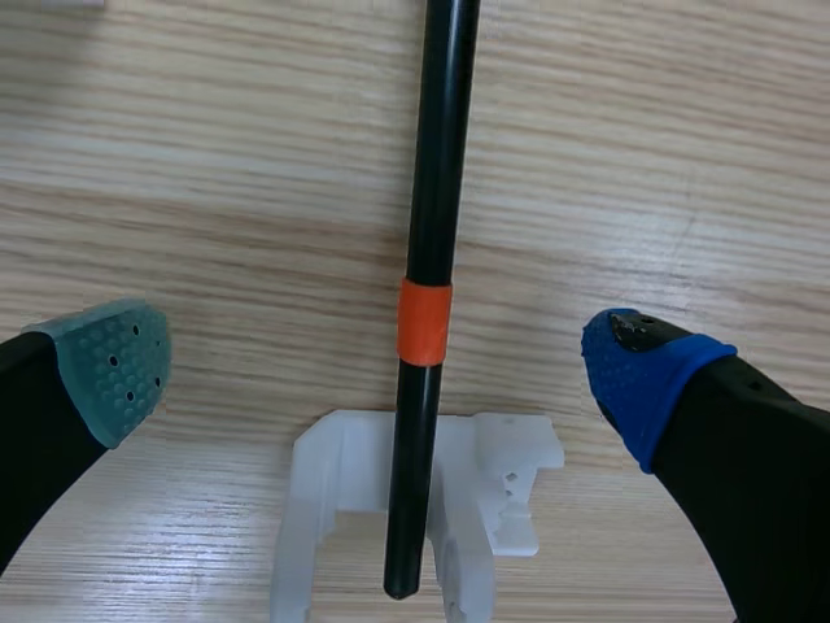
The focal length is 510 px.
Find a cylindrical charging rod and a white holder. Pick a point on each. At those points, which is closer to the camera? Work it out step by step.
Cylindrical charging rod: at (450, 18), depth ≈ 10.7 cm
White holder: at (490, 454), depth ≈ 15.9 cm
Depths: 10.7 < 15.9
Closer: cylindrical charging rod
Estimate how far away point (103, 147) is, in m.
0.130
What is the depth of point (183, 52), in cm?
12.3
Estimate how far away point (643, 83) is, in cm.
13.6
